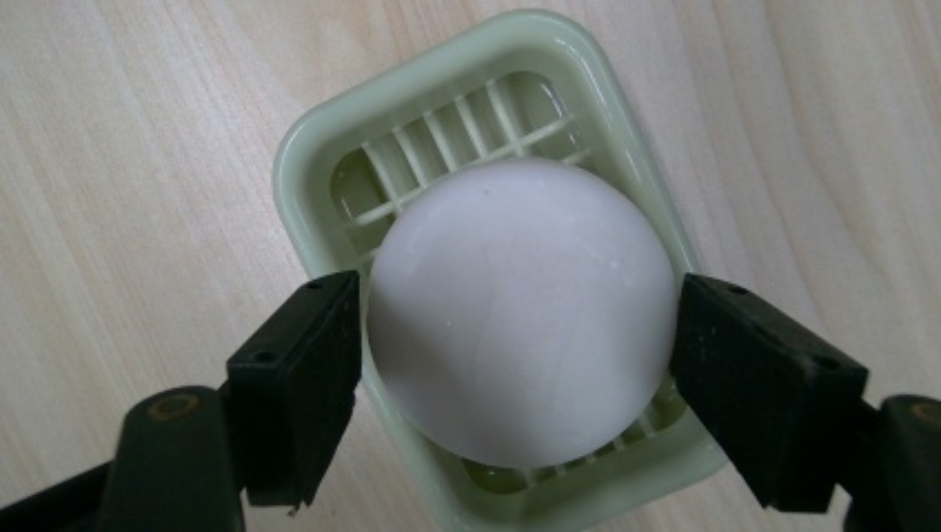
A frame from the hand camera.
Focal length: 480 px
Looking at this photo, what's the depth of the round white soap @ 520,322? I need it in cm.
Approx. 7.8 cm
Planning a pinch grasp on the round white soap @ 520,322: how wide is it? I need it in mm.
Approx. 52 mm
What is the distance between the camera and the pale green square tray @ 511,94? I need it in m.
Approx. 0.129 m
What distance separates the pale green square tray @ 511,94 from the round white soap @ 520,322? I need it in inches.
Approx. 3.0 in
